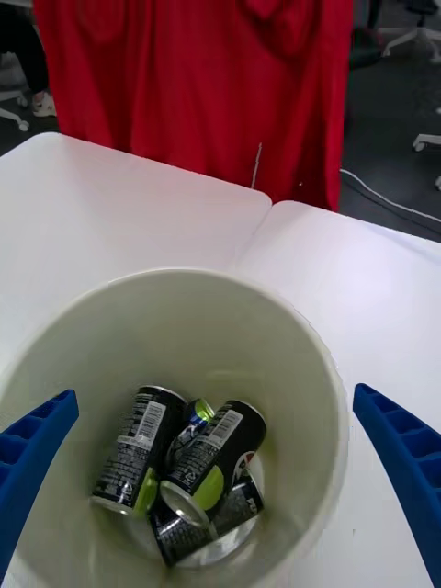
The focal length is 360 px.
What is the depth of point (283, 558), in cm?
17.2
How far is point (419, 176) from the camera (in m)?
2.100
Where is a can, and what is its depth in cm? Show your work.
Pixel: (204, 472)
Opposite edges: (188, 444), (239, 477)
Apparent size = √((239 - 188)² + (477 - 444)²) = 61 px
Real size ≈ 5.2 cm
Depth = focal length × real size / apparent size = 360 × 5.2 / 61 = 30.7 cm
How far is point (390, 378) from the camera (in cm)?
46.0
